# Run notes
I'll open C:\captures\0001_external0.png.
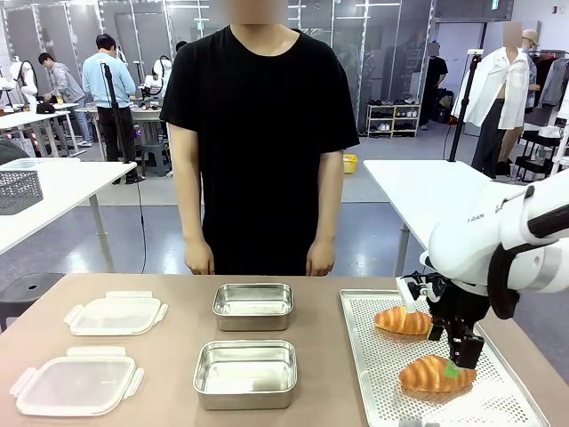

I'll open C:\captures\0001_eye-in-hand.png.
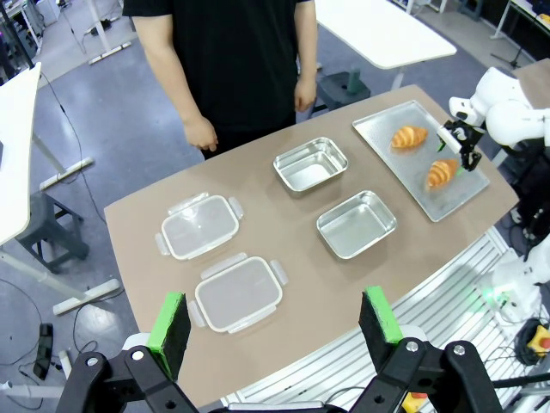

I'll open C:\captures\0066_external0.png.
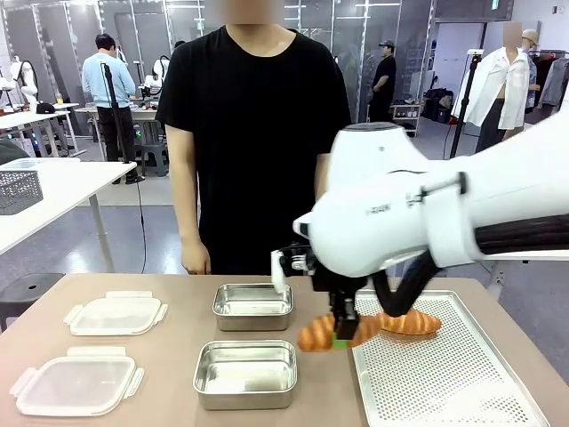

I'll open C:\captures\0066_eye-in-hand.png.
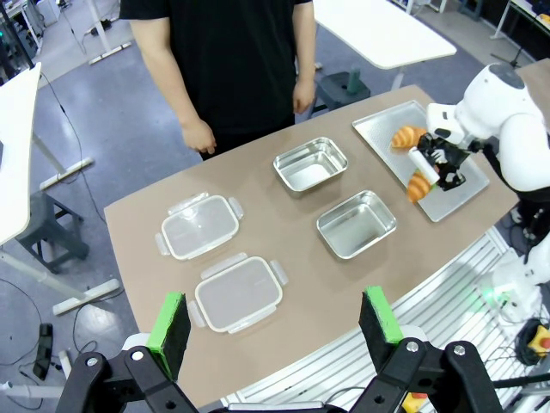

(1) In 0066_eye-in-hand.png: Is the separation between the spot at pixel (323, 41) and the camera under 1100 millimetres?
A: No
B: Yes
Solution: A: No
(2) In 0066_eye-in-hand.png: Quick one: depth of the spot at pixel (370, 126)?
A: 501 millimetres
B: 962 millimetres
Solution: B: 962 millimetres
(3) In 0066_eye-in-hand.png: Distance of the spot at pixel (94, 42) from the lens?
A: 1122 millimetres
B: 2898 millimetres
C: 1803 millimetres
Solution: B: 2898 millimetres
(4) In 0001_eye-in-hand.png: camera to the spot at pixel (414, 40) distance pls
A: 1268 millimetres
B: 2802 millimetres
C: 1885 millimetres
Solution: A: 1268 millimetres
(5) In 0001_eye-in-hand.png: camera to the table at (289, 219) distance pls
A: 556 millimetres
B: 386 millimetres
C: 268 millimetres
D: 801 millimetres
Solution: D: 801 millimetres
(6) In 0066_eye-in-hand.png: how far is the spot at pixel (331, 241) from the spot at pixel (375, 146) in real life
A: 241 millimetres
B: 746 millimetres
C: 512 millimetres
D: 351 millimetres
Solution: D: 351 millimetres
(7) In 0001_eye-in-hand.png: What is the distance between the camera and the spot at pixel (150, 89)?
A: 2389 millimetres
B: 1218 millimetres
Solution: A: 2389 millimetres
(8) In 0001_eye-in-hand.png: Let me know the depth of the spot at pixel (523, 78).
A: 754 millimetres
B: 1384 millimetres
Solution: B: 1384 millimetres
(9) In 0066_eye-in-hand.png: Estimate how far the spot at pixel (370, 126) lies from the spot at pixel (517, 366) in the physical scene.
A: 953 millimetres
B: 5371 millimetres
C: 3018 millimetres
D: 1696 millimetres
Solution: A: 953 millimetres
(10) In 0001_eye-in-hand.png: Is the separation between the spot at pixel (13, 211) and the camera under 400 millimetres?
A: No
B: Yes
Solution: A: No
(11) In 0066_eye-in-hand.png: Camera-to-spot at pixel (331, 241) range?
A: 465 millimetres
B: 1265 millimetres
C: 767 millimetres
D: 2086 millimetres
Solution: C: 767 millimetres
